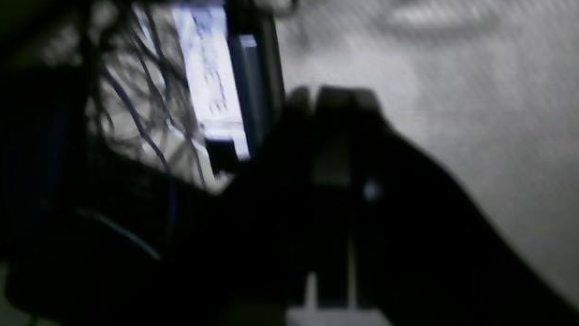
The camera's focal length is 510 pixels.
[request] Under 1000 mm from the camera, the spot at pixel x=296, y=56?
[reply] yes
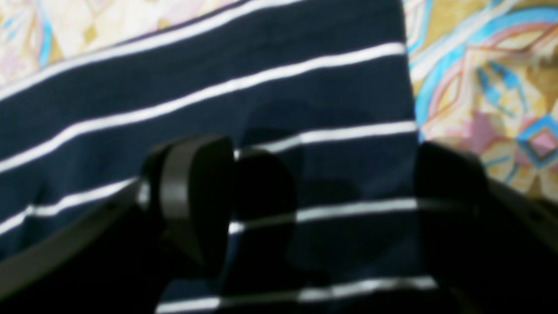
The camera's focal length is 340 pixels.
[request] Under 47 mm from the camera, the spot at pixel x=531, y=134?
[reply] no
